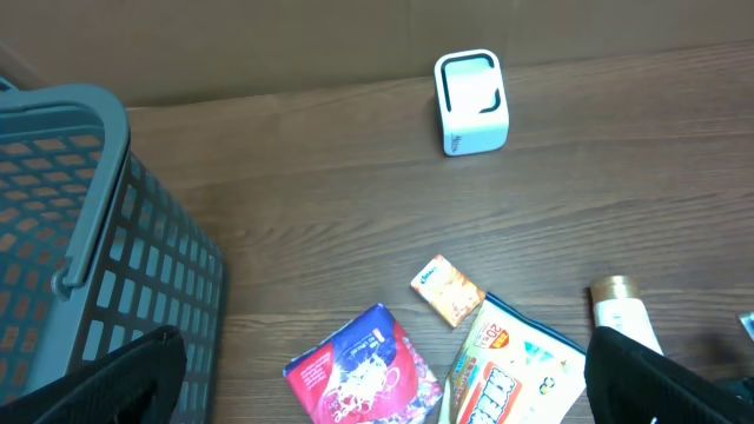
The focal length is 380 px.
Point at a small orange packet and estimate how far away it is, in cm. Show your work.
Location: (448, 289)
Endpoints: (425, 267), (469, 311)
Size in the image = sqrt((469 - 425)^2 + (311 - 267)^2) = 62 px
Actual size: about 7.3 cm
Depth = focal length * actual size / size in the image = 380 * 7.3 / 62 = 44.7 cm
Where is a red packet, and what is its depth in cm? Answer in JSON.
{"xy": [365, 377], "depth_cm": 39.9}
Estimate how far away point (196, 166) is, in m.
0.615
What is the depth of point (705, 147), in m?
0.522
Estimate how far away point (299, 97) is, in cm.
65.0
